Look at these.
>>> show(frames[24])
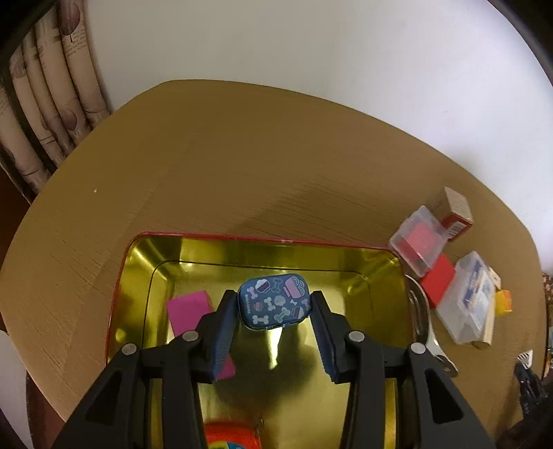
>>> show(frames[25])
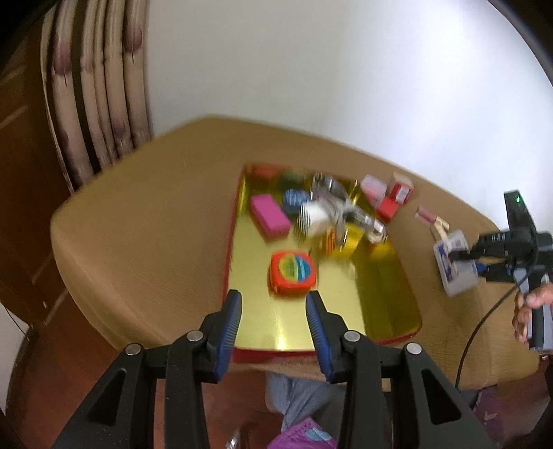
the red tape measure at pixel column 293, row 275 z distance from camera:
21 centimetres
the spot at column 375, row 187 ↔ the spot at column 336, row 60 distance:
39 centimetres
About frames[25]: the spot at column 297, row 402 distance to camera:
19 centimetres
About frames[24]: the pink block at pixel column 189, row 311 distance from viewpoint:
13 centimetres
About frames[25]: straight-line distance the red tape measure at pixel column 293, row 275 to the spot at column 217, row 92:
66 centimetres
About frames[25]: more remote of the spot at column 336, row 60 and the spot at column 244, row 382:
The spot at column 244, row 382
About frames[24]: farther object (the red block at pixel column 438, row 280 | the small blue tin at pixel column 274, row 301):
The red block
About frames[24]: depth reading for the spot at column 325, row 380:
13 centimetres
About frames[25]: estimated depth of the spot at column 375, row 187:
37 centimetres
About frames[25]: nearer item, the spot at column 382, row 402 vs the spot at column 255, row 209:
The spot at column 382, row 402
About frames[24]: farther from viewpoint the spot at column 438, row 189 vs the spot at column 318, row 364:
The spot at column 438, row 189
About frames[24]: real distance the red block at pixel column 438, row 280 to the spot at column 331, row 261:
13 centimetres
